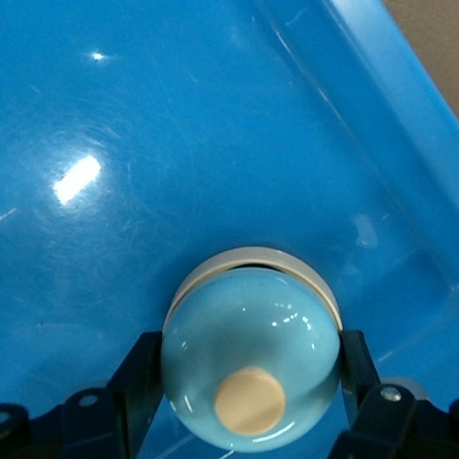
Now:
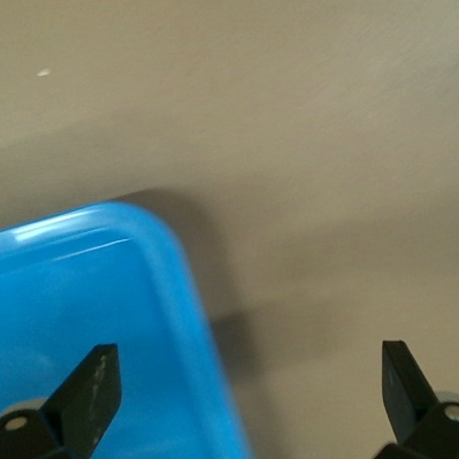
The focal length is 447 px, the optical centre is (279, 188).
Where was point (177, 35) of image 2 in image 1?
out of view
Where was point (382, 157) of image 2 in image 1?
out of view
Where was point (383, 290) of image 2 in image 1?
out of view
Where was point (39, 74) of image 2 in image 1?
out of view
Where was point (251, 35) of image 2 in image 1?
out of view
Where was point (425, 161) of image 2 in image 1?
out of view
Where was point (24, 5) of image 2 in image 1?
out of view
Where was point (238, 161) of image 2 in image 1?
out of view
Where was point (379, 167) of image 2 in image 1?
out of view
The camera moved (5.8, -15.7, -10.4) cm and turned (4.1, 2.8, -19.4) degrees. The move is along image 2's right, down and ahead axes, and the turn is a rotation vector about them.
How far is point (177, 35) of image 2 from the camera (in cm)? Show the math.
Match in image 1: out of view, so can't triangulate
Estimated depth ≈ 23.5 cm
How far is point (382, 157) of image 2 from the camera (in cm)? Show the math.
Match in image 1: out of view, so can't triangulate
Estimated depth ≈ 24.4 cm
